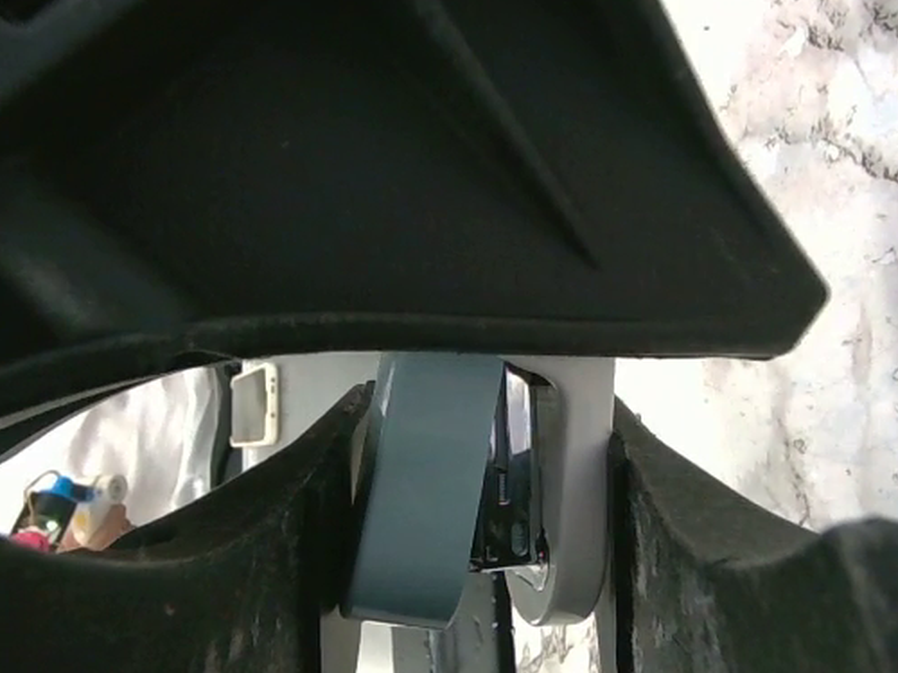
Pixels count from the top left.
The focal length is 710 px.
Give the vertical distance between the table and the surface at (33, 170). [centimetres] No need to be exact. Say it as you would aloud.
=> seventeen centimetres
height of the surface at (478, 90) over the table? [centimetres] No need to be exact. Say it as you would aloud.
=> fourteen centimetres
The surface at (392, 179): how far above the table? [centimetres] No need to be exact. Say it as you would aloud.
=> fourteen centimetres
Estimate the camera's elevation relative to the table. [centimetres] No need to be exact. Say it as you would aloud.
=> seventeen centimetres
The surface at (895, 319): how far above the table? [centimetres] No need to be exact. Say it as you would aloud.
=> zero centimetres
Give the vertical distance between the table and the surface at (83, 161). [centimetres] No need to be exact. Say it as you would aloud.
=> seventeen centimetres
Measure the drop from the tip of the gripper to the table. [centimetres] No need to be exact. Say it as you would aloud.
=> nine centimetres
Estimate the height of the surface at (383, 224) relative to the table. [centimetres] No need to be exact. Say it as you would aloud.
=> fourteen centimetres
